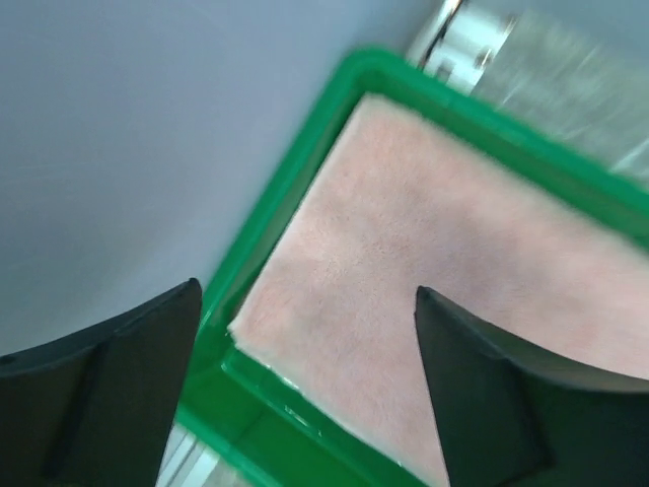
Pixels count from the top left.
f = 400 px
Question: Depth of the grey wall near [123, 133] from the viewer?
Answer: 12.1 cm

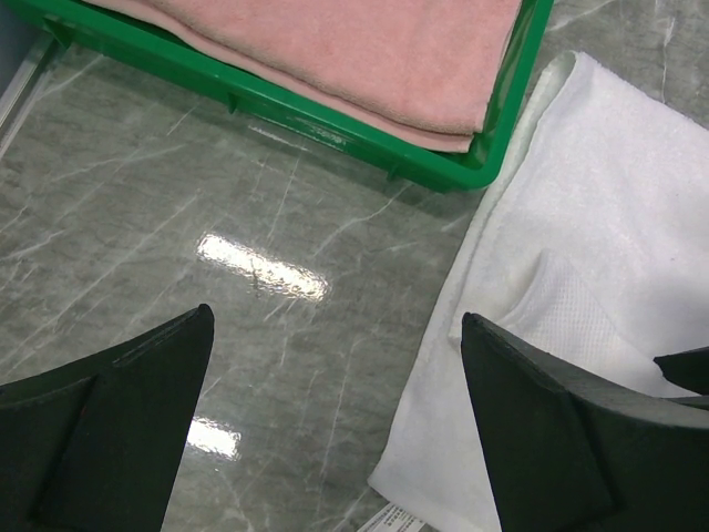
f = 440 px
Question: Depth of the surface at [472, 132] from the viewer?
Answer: 31.2 cm

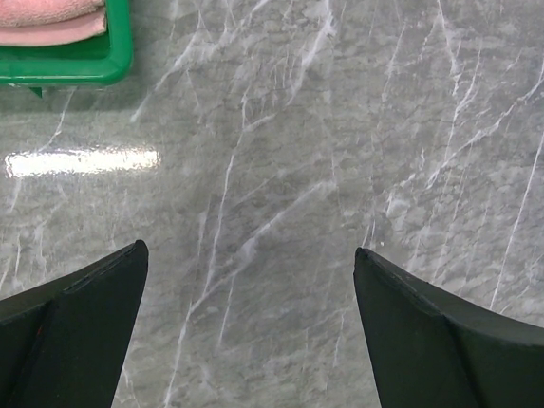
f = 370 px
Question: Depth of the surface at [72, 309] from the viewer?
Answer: 9.1 cm

